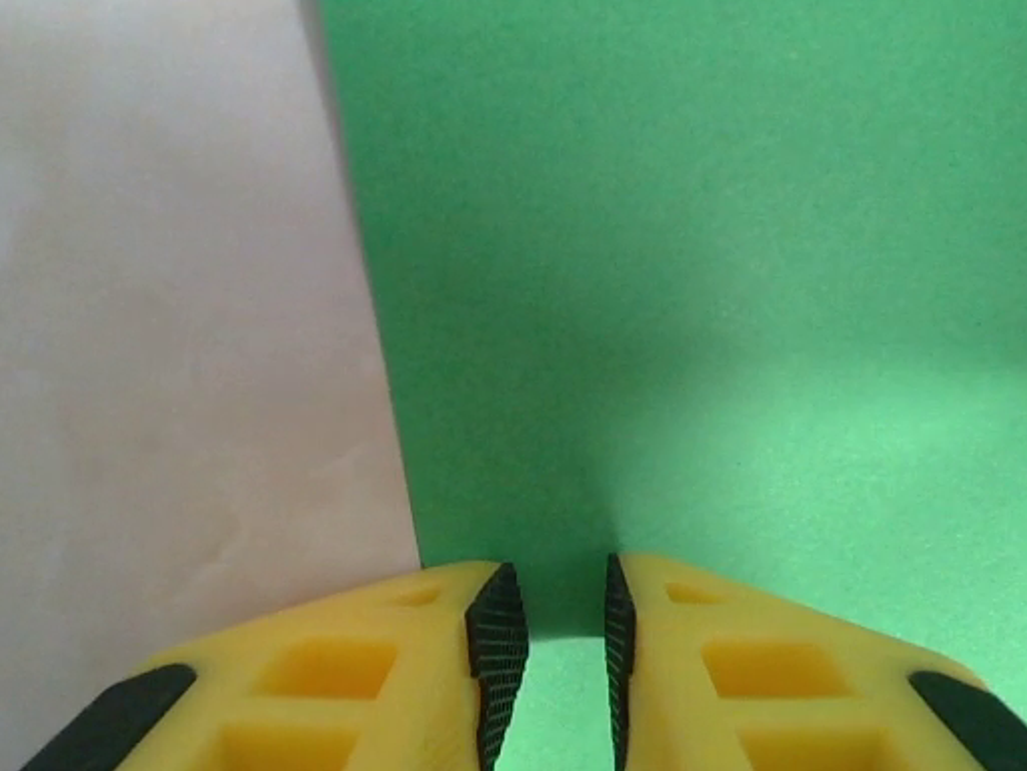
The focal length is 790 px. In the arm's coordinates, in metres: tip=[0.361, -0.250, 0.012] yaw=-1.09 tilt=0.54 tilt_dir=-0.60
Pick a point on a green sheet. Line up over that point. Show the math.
Green sheet: pixel (753, 123)
Spot straight below the gripper: (550, 588)
Offset right in the picture ≈ 0.023 m
Offset up in the picture ≈ 0.055 m
Picture right, in the arm's axes = (cos(yaw), sin(yaw)) = (cos(-1.09), sin(-1.09)) = (0.462, -0.887)
Picture up, in the arm's axes = (-sin(yaw), cos(yaw)) = (0.887, 0.462)
Move = offset right × picture right + offset up × picture up = 0.023 × (0.462, -0.887) + 0.055 × (0.887, 0.462) = (0.059, 0.005) m
Goal = tip + move = (0.361, -0.250) + (0.059, 0.005) = (0.420, -0.245) m
Distance to move = √(0.059² + 0.005²) = 0.059 m
Lined up before moving (within 0.02 m)? 0.059 ≥ 0.02, so no
